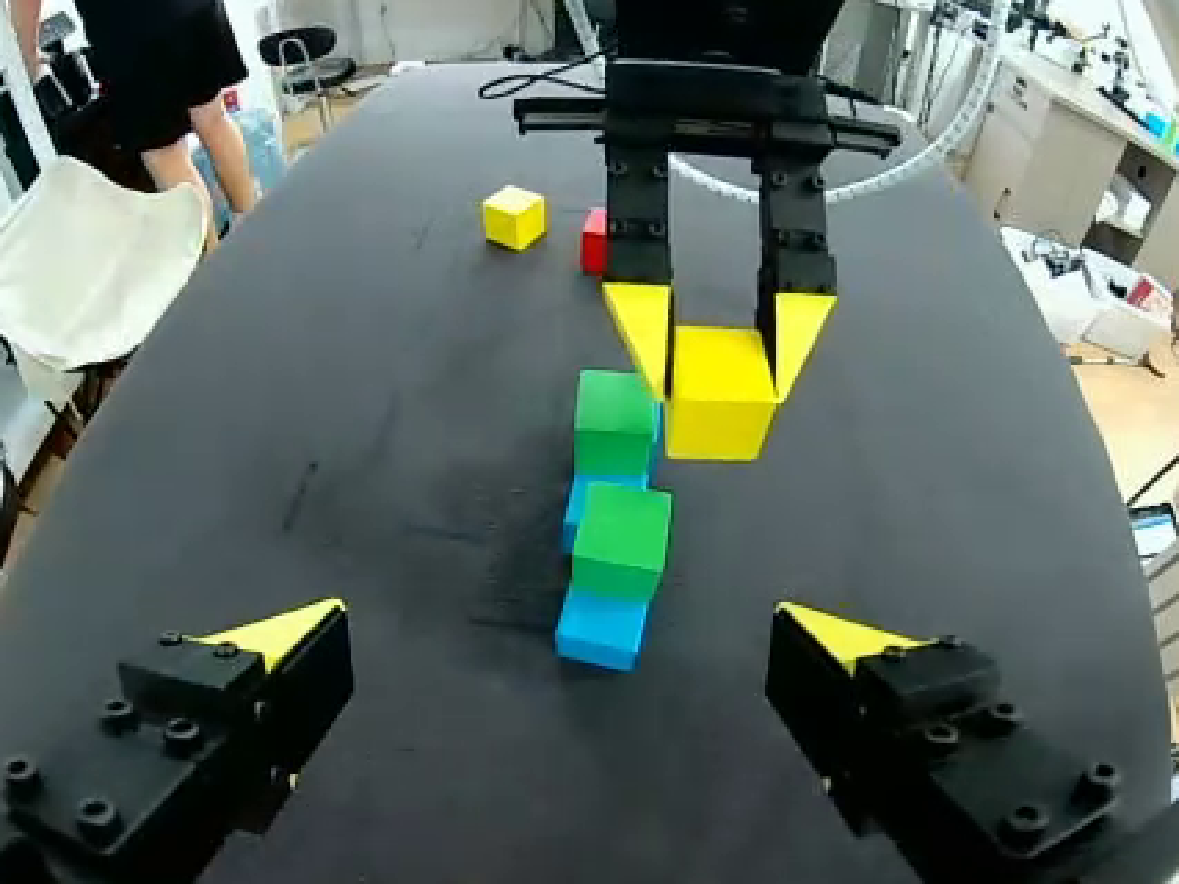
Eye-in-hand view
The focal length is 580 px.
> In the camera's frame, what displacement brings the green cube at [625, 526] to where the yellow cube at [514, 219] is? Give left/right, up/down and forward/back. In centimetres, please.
left by 5 cm, then up by 16 cm, then forward by 17 cm
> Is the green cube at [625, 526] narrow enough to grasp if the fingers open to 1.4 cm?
no
